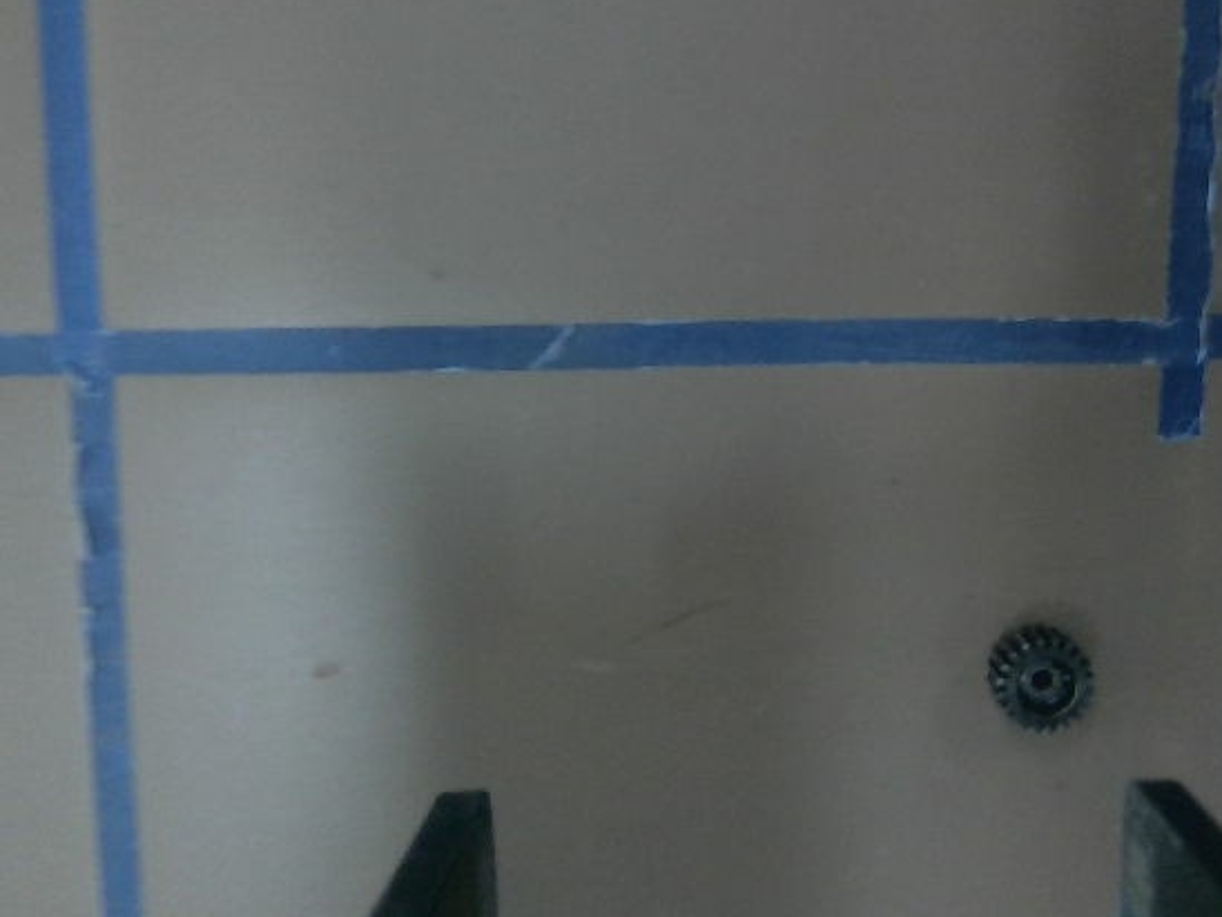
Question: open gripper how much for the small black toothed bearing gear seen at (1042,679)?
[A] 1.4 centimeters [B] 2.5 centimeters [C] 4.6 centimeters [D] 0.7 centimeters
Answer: [B]

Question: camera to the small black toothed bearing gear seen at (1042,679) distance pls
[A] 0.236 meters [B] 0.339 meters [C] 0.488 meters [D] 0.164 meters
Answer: [A]

